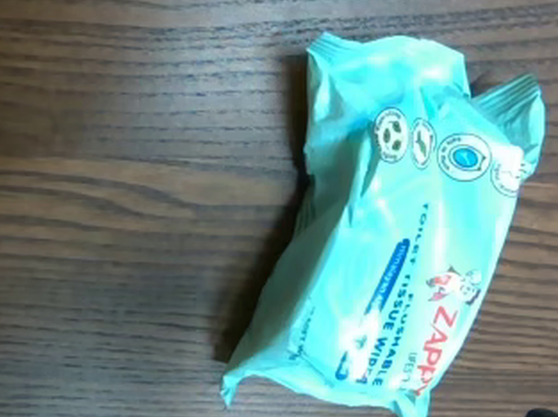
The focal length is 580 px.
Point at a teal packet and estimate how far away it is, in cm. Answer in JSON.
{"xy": [423, 154], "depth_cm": 15.8}
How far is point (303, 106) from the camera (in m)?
0.18
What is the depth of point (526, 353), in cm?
22.1
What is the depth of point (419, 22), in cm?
18.1
